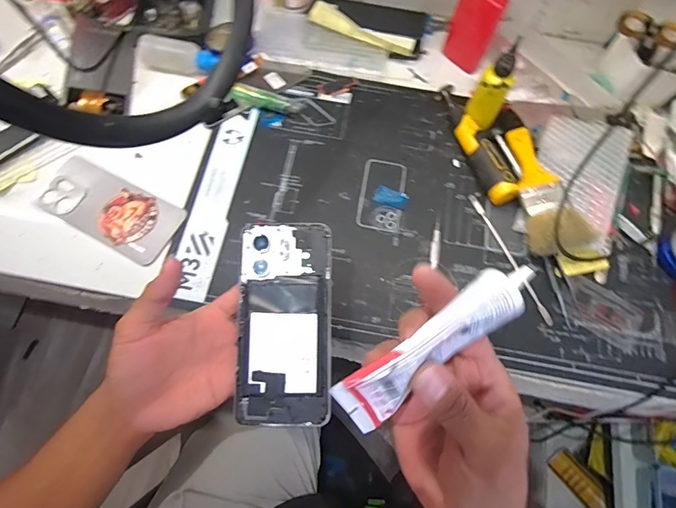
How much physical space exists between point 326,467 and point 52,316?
87.1 cm

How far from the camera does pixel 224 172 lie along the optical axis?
0.48 m

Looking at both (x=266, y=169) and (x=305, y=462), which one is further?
(x=305, y=462)

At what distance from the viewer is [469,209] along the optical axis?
1.558 ft

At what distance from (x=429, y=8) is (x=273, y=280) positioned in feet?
1.62

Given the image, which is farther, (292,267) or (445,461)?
(292,267)

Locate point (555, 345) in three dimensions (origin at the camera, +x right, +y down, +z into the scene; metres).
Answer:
(0.221, 0.093, 0.422)

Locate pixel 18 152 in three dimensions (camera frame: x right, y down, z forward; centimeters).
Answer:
(-35.0, -11.1, 45.4)

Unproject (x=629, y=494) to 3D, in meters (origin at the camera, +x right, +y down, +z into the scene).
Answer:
(0.567, 0.467, 0.807)

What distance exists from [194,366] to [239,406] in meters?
0.05

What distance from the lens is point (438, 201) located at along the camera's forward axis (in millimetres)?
477

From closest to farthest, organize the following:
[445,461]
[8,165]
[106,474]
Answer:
[445,461]
[106,474]
[8,165]

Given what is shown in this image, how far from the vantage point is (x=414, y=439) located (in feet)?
0.88

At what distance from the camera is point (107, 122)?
0.21 m

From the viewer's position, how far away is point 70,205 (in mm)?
450

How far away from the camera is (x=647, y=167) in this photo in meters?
0.50

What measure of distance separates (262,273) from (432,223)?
213mm

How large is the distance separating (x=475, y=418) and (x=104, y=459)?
290 millimetres

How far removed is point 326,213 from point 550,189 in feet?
0.81

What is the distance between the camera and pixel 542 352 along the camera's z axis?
16.48 inches

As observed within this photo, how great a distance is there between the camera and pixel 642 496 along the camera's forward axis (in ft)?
2.58

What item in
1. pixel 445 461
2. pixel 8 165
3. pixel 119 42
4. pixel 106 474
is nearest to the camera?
pixel 445 461

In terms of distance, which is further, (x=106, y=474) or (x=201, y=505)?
(x=201, y=505)
